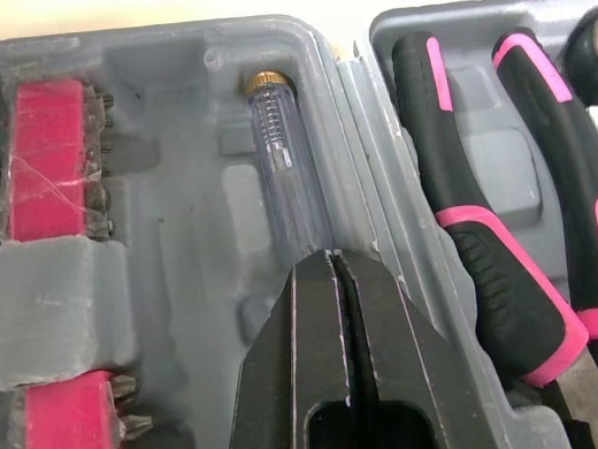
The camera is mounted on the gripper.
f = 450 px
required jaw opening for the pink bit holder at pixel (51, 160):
0.018 metres
